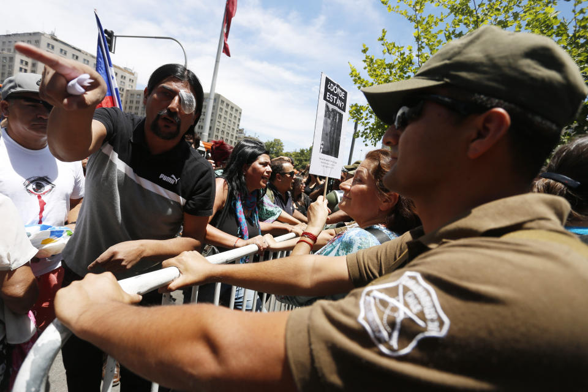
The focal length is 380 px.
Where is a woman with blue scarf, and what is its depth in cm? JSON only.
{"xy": [239, 209], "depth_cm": 214.4}
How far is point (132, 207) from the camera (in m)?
1.528
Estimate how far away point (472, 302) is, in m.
0.661
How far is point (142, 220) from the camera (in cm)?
155.1
